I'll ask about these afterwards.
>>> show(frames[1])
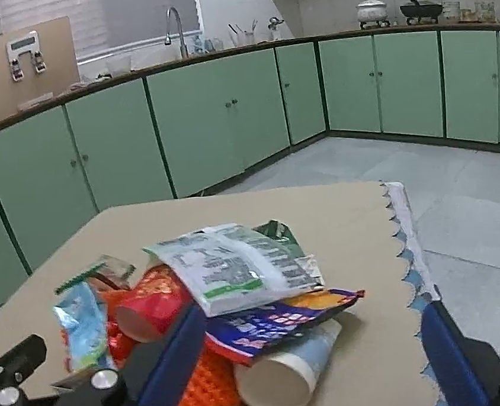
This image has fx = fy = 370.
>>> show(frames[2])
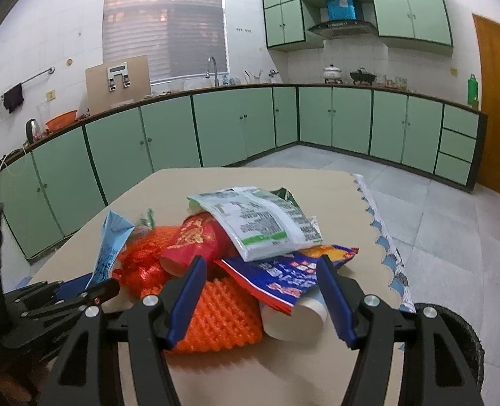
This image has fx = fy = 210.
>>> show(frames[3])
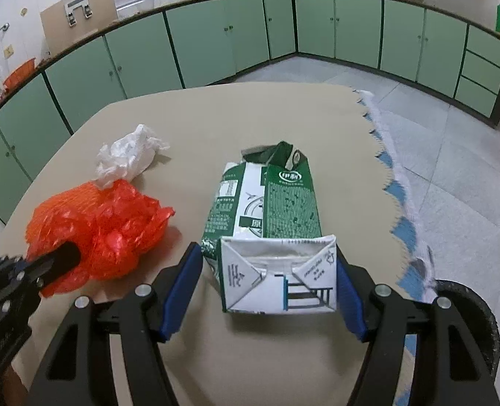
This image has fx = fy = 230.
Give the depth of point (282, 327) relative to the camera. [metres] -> roughly 0.11 m
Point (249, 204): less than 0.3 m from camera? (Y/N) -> Y
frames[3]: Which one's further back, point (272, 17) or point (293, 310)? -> point (272, 17)
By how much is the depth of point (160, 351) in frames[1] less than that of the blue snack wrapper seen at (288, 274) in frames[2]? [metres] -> 0.07 m
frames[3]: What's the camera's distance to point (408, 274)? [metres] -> roughly 0.11 m
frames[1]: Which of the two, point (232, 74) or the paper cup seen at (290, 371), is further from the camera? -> point (232, 74)
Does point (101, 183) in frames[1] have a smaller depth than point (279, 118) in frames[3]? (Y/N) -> N
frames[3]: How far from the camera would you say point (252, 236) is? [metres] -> roughly 0.12 m
